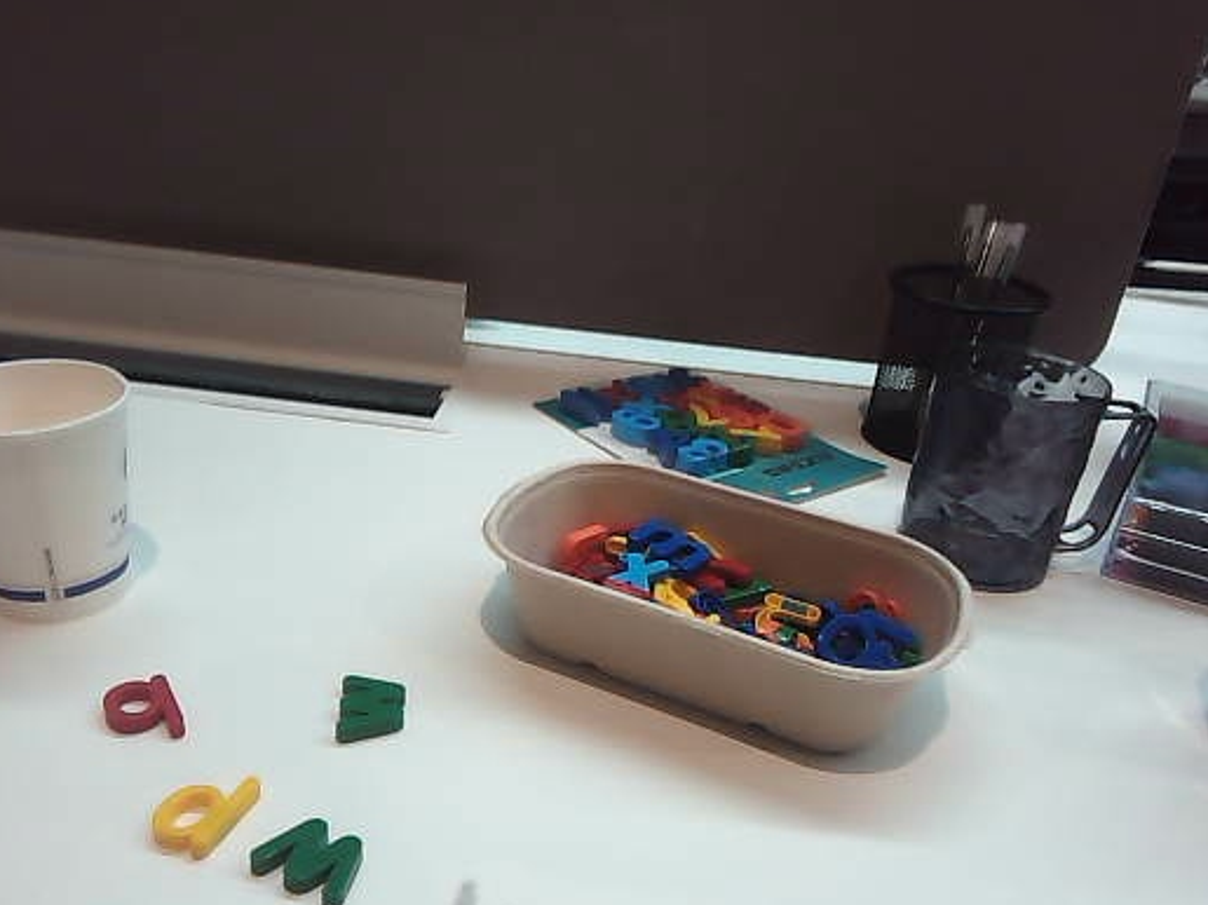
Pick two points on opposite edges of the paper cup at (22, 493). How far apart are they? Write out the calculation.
Actual size ≈ 10.2 cm
Edge pixels: (20, 362), (24, 617)
Size in the image = √((24 − 20)² + (617 − 362)²) = 255 px
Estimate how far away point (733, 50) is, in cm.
63.6
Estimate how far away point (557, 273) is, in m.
0.71
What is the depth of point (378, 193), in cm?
69.7
